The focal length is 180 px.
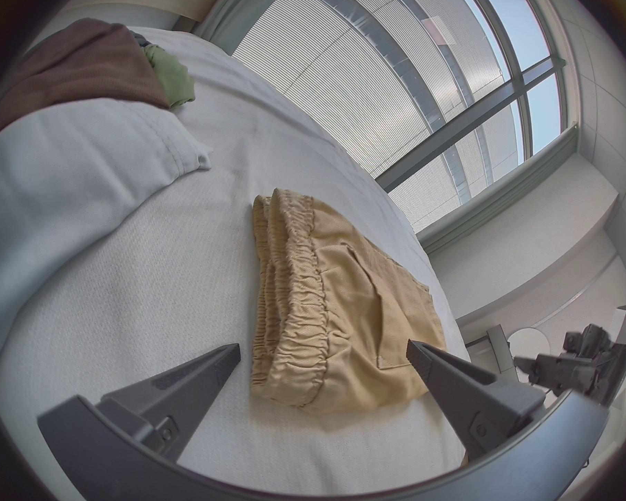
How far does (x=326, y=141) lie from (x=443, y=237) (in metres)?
1.65

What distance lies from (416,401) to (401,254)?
1.259 ft

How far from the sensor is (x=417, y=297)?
29.5 centimetres

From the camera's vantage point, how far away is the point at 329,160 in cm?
46.8

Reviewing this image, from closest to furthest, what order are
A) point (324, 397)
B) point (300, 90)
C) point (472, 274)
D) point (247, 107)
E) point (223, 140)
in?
point (324, 397)
point (223, 140)
point (247, 107)
point (300, 90)
point (472, 274)

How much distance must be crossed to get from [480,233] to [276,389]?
2.34 meters

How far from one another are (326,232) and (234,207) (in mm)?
84

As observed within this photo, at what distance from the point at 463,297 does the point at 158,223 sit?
2.16m

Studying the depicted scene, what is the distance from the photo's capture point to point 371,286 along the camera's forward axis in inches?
5.41

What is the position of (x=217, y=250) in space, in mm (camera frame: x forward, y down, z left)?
(116, -1, 67)

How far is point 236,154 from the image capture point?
18.7 cm

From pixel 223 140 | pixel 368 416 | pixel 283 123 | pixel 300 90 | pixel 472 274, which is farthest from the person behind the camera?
pixel 472 274

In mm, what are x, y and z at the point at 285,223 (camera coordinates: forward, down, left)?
(119, -18, 19)

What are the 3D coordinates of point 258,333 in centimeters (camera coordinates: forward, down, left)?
(10.3, 5.1, 3.4)

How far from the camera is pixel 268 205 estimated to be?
0.14 meters

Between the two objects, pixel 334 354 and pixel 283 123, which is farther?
pixel 283 123

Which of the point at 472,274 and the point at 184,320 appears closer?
the point at 184,320

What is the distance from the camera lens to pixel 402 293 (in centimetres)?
26.5

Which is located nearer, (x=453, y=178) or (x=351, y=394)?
(x=351, y=394)

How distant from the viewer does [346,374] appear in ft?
0.28

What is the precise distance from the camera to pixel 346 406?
88mm

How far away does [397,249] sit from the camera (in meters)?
0.48

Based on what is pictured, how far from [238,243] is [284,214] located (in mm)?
43
